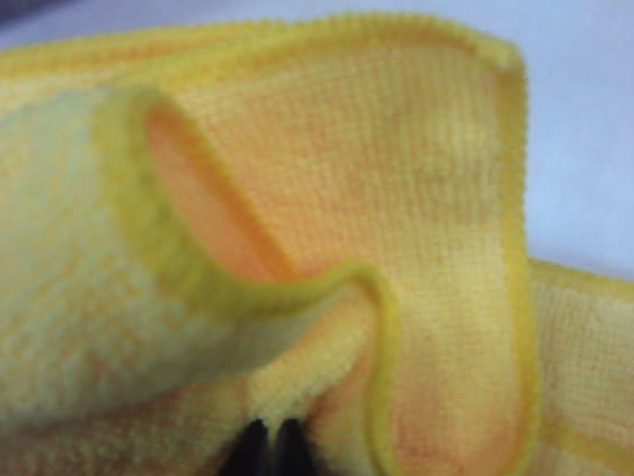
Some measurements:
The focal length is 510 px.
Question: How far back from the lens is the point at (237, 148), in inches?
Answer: 4.0 inches

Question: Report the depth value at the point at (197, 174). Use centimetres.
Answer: 9.7 centimetres

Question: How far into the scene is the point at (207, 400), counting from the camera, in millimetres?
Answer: 93 millimetres

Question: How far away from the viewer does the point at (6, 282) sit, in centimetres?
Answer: 8.2 centimetres

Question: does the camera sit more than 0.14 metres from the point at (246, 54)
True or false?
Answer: false

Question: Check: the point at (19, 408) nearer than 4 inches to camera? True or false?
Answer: true

